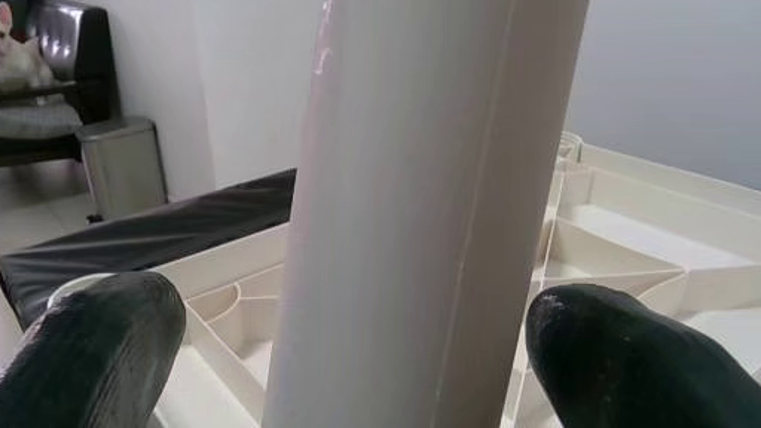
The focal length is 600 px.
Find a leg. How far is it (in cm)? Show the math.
Position in the image: (415, 278)
Edges: (289, 242), (531, 277)
Apparent span = sqrt((531 - 289)**2 + (277 - 242)**2) = 245 px
Real span ~ 3.6 cm
Distance = focal length * real span / apparent span = 600 * 3.6 / 245 = 8.8 cm
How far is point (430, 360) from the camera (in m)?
0.08
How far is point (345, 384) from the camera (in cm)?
8.4
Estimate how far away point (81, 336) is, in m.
0.07
